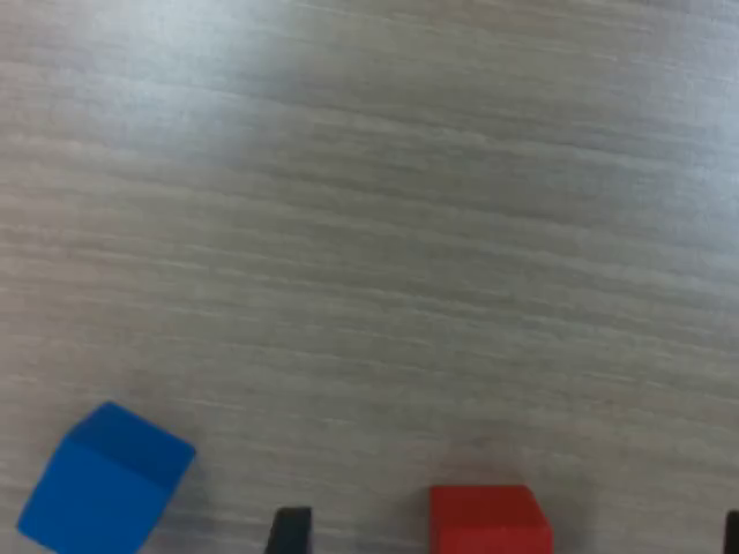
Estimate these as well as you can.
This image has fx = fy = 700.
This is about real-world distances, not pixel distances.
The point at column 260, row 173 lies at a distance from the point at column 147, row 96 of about 0.032 m.
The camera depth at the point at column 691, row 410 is 0.179 m.
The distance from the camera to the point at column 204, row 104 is 0.171 m.
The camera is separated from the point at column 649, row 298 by 0.176 m.
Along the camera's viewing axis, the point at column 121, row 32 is 0.169 m out.
